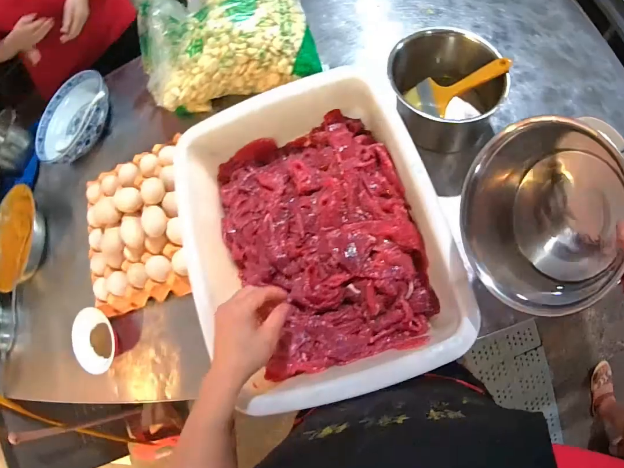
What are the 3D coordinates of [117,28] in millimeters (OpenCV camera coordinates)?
(-611, -611, 835)

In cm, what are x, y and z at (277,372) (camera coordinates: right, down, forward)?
(-4.8, 18.5, 45.2)

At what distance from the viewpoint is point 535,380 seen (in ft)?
3.28

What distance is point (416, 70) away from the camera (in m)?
0.48

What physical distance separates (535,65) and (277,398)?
0.70 m

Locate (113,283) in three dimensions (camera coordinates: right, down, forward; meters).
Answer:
(-0.348, 0.087, 0.548)

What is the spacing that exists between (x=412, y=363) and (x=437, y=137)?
354mm

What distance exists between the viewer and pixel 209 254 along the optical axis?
48.4 centimetres

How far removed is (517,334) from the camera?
105.2 centimetres

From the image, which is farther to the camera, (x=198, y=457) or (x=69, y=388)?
(x=69, y=388)

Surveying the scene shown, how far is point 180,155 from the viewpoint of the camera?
48.3cm

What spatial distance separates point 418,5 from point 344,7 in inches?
6.23

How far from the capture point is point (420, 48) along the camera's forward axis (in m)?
0.45

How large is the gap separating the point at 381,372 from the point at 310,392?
0.08 m

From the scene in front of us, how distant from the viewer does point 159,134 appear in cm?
67.5

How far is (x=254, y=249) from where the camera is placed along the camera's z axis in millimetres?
515

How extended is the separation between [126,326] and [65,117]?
57.1cm

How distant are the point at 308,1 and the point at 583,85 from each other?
615mm

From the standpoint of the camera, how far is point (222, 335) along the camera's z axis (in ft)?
1.22
